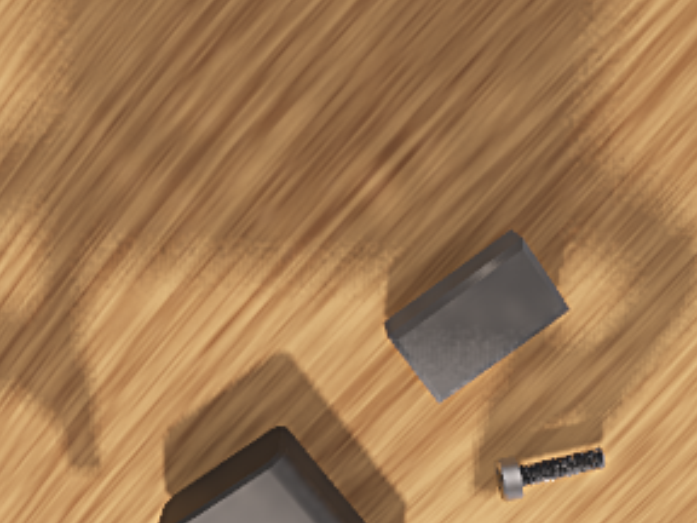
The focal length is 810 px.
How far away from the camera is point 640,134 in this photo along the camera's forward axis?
0.517 ft

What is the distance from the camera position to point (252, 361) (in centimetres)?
16.5

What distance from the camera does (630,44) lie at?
154mm

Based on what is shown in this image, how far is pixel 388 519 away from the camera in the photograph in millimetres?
173

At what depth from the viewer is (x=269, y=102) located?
154 mm

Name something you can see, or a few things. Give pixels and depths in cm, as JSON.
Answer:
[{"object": "block", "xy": [475, 315], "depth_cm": 15.2}, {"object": "bolt", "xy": [543, 470], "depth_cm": 16.5}]

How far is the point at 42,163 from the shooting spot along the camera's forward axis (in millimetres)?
154
